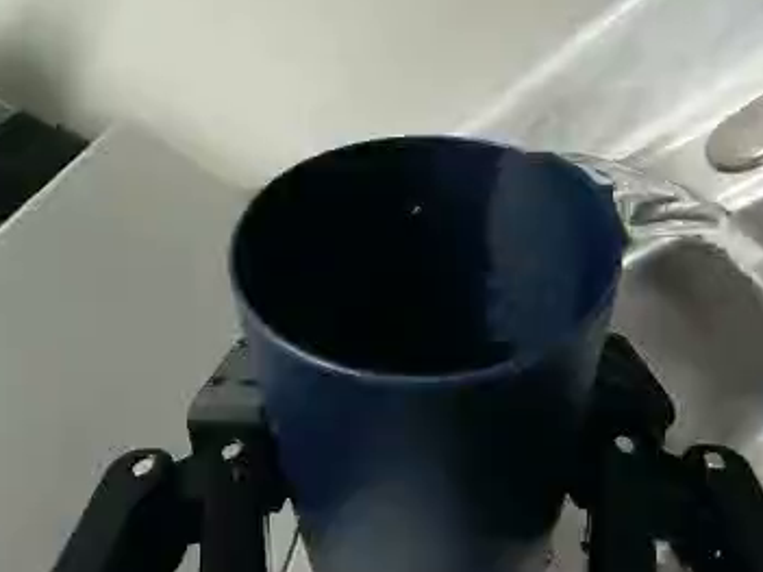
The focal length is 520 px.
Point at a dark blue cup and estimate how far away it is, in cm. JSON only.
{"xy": [427, 279], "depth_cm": 16.5}
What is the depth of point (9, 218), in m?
0.365
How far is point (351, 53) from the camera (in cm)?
45.1
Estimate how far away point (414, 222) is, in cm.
15.7
